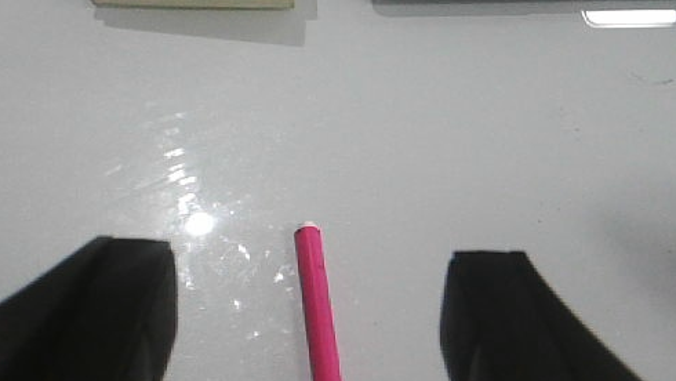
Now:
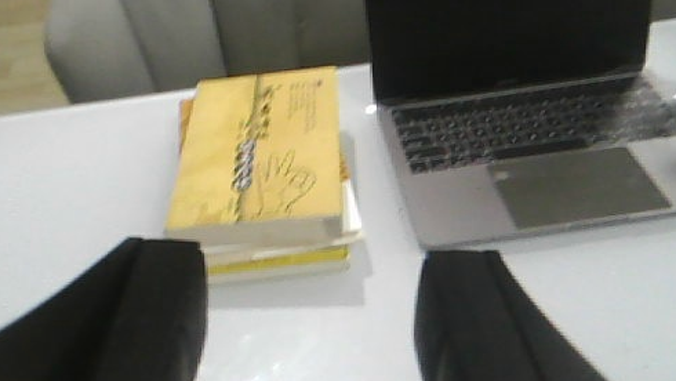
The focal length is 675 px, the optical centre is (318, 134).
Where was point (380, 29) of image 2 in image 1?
out of view
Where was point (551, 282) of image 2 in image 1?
[501, 44]
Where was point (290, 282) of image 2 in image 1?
[228, 12]
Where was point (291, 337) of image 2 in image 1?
[224, 63]
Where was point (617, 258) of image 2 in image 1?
[573, 31]
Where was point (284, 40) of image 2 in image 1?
out of view
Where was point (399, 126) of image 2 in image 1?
out of view
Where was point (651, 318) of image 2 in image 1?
[595, 88]
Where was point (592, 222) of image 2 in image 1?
out of view
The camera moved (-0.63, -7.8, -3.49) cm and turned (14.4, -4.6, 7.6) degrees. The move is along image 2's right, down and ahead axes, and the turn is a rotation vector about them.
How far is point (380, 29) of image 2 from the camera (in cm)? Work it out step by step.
Match in image 1: out of view, so can't triangulate
Estimated depth: about 69.2 cm
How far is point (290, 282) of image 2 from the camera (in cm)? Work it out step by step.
Match in image 1: (228, 12)
Lens distortion: small
With the camera's turn undone = (228, 12) rotated by (-14.4, 4.6, -7.6) degrees = (280, 192)
Disparity in y = 192 - 282 = -90 px
Pixels from centre = 192 - 134 = 58 px
Depth = (focal length * move down - pixels from centre * move ahead) / disparity = (675 * (-7.8) - 58 * (-3.49)) / (-90) = (-5265 - (-202.42)) / (-90) = -5062.58 / (-90) = 56.3 cm
